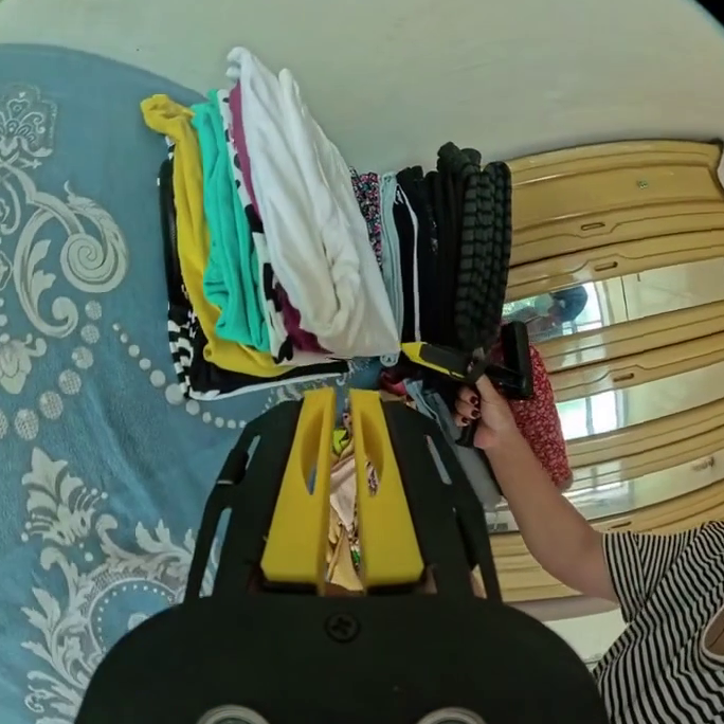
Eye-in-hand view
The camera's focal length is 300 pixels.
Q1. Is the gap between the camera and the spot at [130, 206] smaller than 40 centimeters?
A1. yes

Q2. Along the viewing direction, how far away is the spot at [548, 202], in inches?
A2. ~27.3 inches

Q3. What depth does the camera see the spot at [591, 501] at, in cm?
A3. ~87.7 centimeters

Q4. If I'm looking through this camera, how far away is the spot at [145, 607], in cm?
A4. ~13.7 centimeters

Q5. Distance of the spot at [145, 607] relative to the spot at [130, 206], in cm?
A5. ~34.8 centimeters

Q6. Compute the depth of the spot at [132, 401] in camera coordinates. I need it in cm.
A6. ~19.1 centimeters

